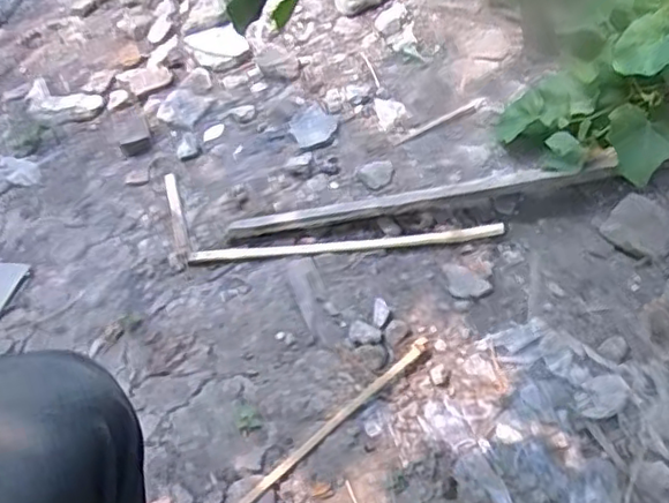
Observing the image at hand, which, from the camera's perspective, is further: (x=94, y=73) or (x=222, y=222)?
(x=94, y=73)

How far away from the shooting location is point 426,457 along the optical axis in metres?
0.90

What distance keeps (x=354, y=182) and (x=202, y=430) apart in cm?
49.9

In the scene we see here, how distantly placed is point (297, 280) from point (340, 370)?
7.15 inches

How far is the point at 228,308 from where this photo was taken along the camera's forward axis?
1.10 meters

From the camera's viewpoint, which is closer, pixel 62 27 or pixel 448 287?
pixel 448 287

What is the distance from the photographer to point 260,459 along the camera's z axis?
0.92 meters

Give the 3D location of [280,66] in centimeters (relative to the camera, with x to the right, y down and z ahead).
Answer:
(-10.8, -37.4, 144.5)

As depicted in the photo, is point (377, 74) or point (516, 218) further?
point (377, 74)

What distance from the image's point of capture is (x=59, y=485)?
0.41 metres

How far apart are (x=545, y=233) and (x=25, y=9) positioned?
4.359 ft

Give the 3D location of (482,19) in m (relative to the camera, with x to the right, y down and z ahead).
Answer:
(0.292, -0.458, 1.411)

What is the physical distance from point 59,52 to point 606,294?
49.93 inches

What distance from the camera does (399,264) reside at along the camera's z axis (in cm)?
111.4

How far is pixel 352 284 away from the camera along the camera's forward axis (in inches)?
43.39

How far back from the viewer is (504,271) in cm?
106.7

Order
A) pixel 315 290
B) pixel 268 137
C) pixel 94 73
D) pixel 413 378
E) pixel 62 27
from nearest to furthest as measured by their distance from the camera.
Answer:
pixel 413 378 < pixel 315 290 < pixel 268 137 < pixel 94 73 < pixel 62 27

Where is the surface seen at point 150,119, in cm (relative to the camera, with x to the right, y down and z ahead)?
(-36.3, -26.0, 141.1)

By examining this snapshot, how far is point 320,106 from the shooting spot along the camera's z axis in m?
1.35

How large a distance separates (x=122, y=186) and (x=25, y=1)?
28.17 inches

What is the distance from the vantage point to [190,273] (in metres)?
1.16

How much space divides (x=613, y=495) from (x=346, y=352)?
38.5 centimetres

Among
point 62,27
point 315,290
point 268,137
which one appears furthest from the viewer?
point 62,27
